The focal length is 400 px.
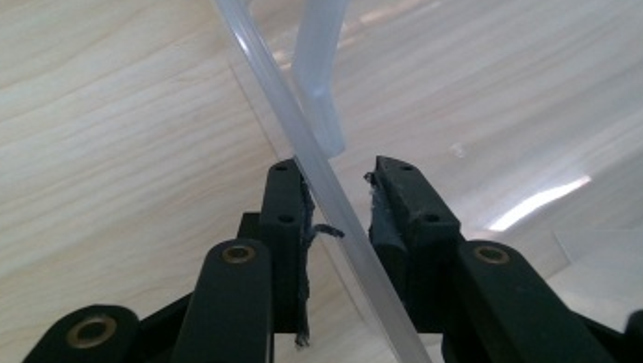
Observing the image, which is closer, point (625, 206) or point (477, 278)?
point (477, 278)

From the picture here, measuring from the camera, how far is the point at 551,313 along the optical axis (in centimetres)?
6.1

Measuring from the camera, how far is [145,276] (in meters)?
0.165

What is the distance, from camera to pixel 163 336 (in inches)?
2.57

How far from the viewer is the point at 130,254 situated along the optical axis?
16.6cm

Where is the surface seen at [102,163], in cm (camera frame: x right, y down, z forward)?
(-9.5, -0.8, 16.9)

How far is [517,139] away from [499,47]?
0.046 m

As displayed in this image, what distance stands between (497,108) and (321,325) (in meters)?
0.128

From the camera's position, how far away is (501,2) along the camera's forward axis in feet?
0.655

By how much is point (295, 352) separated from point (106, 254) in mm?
89

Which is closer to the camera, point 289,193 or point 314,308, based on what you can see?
point 289,193

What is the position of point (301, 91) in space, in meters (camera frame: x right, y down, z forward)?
(-0.010, -0.041, 0.183)

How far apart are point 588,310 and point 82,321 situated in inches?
7.93

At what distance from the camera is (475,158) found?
187 millimetres

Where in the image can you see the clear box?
(321, 173)

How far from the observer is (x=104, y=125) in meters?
0.172

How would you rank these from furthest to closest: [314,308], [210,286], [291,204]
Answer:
[314,308], [291,204], [210,286]

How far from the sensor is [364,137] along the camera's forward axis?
0.601 ft
